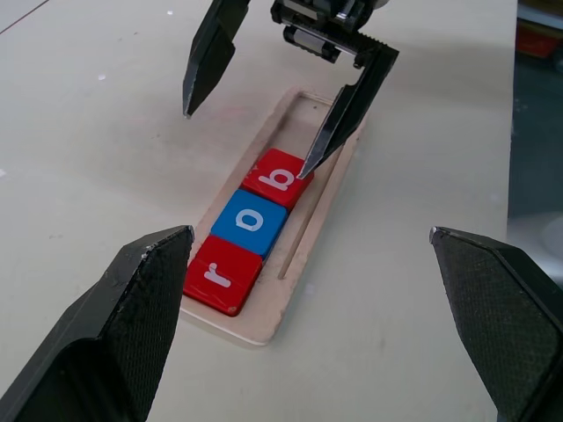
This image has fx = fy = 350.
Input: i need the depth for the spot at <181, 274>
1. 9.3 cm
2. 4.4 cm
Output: 1
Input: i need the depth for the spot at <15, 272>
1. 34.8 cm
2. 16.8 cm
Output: 2
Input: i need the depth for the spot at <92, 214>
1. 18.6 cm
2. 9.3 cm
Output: 1
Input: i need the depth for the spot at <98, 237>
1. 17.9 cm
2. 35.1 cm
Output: 1
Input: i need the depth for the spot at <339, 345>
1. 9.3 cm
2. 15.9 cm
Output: 2
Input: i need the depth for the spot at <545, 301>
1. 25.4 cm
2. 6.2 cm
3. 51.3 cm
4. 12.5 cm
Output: 2
